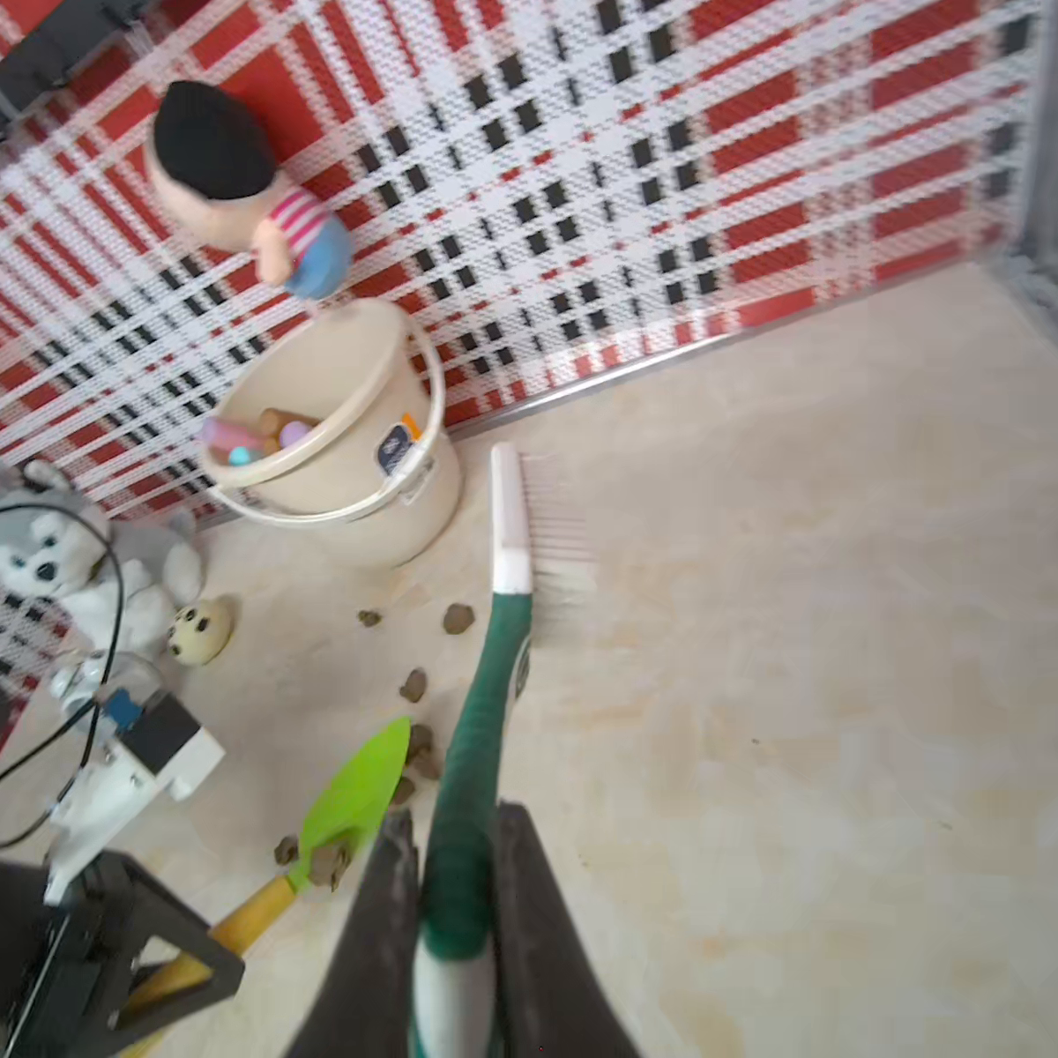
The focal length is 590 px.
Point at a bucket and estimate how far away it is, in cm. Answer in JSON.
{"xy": [365, 482], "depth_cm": 50.3}
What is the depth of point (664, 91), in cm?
48.2
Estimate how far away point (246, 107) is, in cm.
46.1
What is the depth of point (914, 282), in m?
0.505
